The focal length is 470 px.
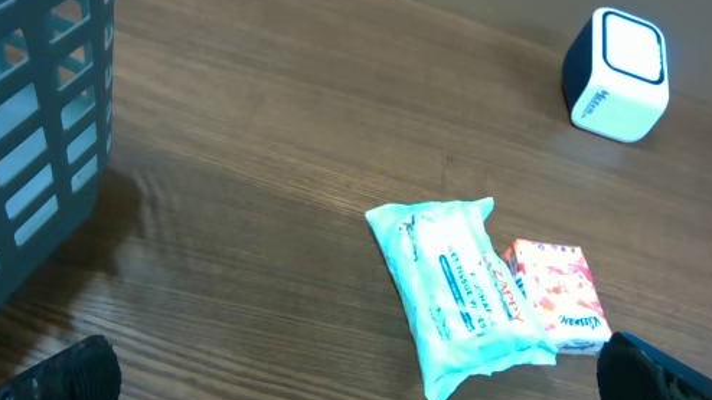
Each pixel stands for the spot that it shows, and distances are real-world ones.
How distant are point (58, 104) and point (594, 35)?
49.4 cm

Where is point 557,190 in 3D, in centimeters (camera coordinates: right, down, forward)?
(18.1, -0.8, 41.9)

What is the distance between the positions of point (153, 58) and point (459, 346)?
1.074 feet

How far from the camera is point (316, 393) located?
25.1cm

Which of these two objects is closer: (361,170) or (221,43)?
(361,170)

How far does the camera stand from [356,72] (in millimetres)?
454

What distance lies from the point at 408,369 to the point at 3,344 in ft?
0.69

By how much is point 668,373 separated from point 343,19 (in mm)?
497

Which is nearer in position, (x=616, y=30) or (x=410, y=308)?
(x=410, y=308)

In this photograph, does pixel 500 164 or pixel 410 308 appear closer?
pixel 410 308

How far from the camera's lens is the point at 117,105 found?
0.34 meters

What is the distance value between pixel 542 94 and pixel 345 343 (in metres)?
0.39

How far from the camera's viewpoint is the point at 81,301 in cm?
25.0

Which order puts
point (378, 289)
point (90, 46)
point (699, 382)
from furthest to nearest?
point (378, 289), point (90, 46), point (699, 382)

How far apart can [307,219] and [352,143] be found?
9.3 centimetres

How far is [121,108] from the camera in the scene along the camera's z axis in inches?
13.54

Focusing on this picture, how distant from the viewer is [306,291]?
0.947ft

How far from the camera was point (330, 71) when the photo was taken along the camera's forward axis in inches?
17.48

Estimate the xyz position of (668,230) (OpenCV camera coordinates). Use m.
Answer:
(0.288, 0.029, 0.425)

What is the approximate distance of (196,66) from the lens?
0.40 metres

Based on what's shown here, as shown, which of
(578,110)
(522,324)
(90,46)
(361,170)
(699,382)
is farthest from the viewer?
(578,110)

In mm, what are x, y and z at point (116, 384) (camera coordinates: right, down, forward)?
(-49, 38, 95)

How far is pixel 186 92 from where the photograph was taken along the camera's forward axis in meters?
0.37
